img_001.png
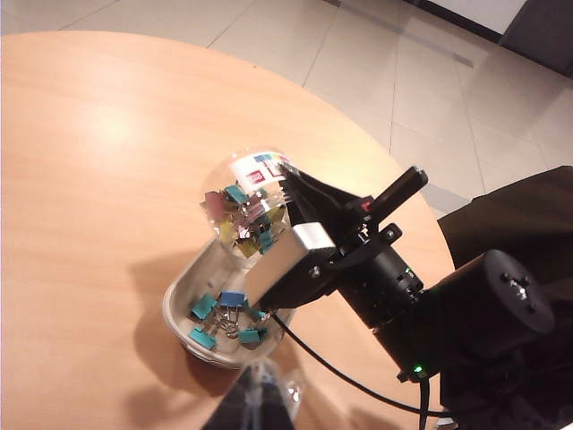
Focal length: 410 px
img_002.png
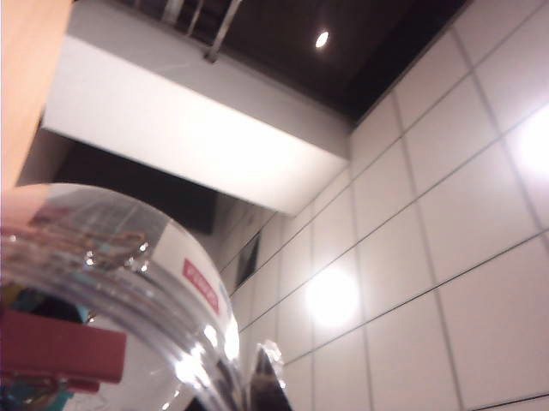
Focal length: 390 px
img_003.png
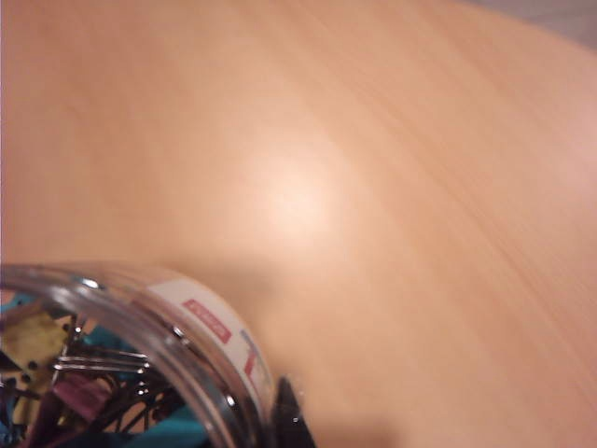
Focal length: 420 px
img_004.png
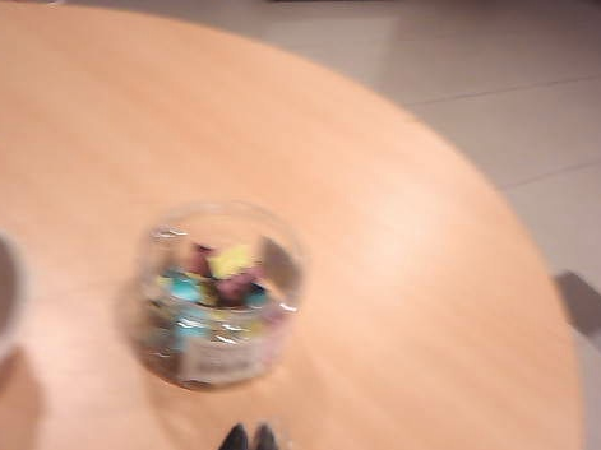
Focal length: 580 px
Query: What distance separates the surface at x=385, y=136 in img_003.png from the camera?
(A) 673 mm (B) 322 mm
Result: B
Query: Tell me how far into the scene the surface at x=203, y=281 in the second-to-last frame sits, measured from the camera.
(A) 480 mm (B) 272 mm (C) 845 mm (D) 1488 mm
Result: B
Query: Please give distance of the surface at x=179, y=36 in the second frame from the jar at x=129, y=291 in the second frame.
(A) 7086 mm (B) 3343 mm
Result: B
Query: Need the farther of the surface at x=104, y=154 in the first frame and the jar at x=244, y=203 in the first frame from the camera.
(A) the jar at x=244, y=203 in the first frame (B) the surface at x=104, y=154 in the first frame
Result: B
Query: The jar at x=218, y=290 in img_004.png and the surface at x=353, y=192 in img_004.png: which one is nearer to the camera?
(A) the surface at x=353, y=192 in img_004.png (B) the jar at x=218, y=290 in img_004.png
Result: B
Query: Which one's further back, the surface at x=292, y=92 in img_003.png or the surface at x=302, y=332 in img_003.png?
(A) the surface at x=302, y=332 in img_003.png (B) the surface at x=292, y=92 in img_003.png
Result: B
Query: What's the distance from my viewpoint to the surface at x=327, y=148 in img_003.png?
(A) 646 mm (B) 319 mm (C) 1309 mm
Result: B
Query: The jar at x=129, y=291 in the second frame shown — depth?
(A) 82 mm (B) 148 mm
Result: A
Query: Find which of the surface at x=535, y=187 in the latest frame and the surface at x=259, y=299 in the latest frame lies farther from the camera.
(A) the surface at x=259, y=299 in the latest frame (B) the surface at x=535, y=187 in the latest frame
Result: B
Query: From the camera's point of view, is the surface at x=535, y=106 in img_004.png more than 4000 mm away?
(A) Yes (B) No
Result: B
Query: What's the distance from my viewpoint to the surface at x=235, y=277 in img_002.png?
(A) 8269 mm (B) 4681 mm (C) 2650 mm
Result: B
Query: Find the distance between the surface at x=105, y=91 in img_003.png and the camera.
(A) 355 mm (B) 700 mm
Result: A
